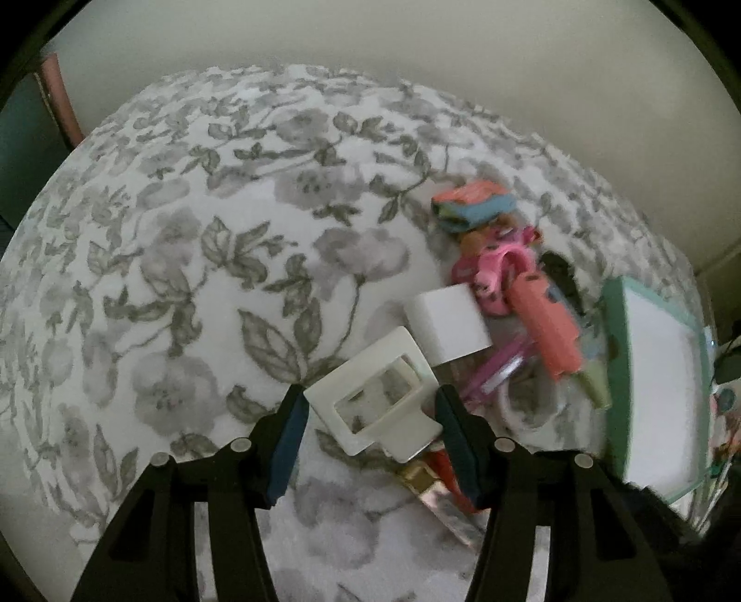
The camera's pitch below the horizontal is 66°.
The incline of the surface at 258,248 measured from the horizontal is 0°.
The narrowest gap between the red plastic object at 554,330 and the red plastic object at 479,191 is 3.0 inches.
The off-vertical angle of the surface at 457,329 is 88°.
